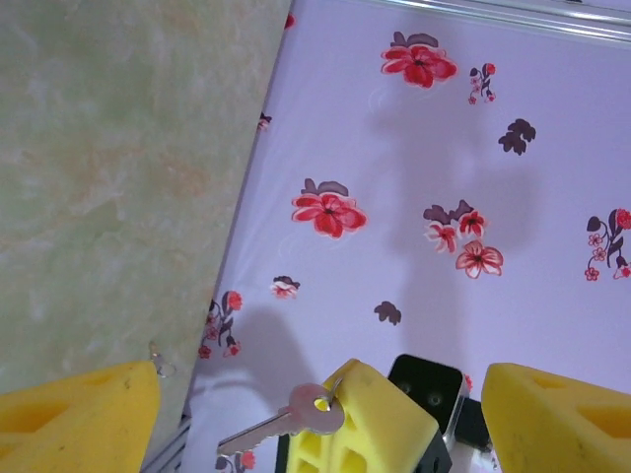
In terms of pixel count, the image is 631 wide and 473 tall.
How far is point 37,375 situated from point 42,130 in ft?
0.55

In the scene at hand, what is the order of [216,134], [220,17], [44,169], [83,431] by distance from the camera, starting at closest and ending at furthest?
[83,431] → [44,169] → [220,17] → [216,134]

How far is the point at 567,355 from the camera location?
1.874 feet

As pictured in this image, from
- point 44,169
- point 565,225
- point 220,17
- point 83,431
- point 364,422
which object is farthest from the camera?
point 565,225

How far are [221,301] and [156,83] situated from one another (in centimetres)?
38.3

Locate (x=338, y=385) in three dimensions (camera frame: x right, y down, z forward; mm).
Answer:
(8, 51, 132)

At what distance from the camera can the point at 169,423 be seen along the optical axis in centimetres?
52.2

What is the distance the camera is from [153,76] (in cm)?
31.0

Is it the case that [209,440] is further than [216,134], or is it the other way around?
[209,440]

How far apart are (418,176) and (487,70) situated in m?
0.20

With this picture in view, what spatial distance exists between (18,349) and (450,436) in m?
0.26

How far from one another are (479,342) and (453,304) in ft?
0.23

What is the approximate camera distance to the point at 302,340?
0.61 meters

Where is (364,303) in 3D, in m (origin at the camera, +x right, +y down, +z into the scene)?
(0.076, 0.104, 0.603)

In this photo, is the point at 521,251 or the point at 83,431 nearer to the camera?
the point at 83,431

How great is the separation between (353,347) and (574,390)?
1.800 ft

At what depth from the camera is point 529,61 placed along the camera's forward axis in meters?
0.60

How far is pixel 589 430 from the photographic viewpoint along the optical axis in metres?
0.06

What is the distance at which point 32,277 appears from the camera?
0.785 feet

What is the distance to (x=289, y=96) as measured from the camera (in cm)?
63.3

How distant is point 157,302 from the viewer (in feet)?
1.34

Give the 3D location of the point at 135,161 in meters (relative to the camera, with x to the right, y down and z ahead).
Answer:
(-0.146, -0.061, 0.313)

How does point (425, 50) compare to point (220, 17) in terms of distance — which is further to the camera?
point (425, 50)
